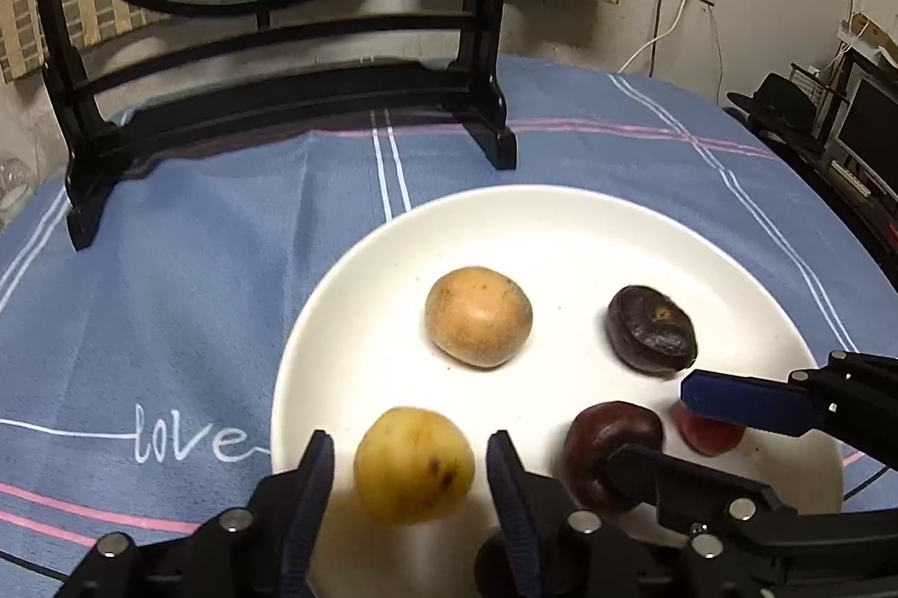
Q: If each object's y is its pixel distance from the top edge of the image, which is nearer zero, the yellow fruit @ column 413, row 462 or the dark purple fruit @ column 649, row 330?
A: the dark purple fruit
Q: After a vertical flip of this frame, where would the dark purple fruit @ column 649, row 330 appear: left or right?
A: right
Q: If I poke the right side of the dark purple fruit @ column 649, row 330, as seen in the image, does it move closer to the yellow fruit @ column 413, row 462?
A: yes
